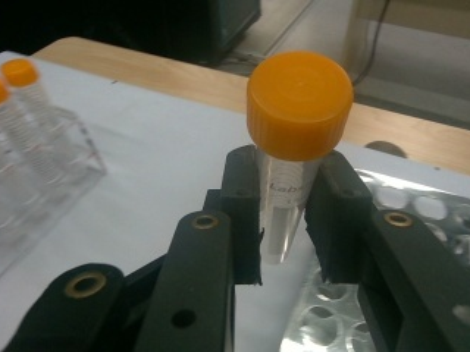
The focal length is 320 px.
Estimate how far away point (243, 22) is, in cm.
177.3
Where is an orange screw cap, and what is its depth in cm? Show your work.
Position in the image: (18, 69)
Endpoints: (13, 60), (26, 85)
Apparent size = sqrt((26 - 13)**2 + (85 - 60)**2) = 28 px
Actual size ~ 1.9 cm
Distance = focal length * actual size / apparent size = 320 * 1.9 / 28 = 21.7 cm
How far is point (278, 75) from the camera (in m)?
0.06
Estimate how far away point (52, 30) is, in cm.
121.8
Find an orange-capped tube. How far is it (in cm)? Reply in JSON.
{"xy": [300, 88], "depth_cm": 6.0}
